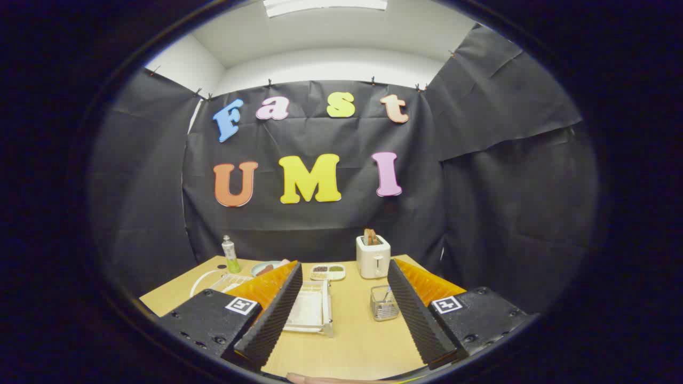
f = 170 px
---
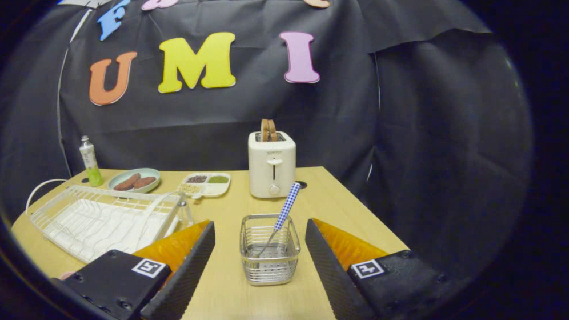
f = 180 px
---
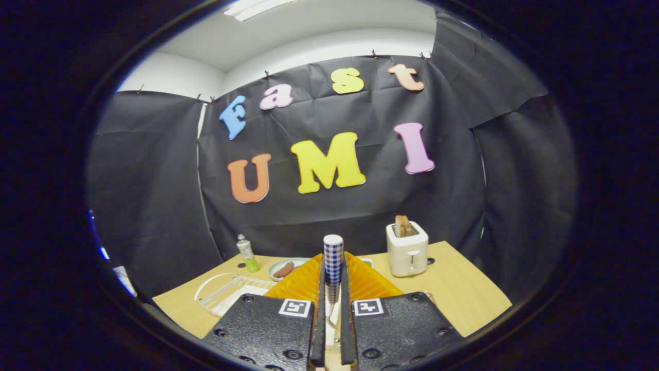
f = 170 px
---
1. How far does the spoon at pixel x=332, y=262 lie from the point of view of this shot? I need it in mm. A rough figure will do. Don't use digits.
one hundred three millimetres
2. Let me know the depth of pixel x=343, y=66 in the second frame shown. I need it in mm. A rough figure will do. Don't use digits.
seven hundred fifty-four millimetres
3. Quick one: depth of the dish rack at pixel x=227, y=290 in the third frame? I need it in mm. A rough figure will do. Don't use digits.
three hundred eighty-nine millimetres
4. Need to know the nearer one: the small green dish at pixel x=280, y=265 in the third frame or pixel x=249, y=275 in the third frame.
pixel x=249, y=275 in the third frame
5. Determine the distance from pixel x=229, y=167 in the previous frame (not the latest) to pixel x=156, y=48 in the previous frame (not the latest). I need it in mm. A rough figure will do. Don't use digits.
seven hundred forty millimetres
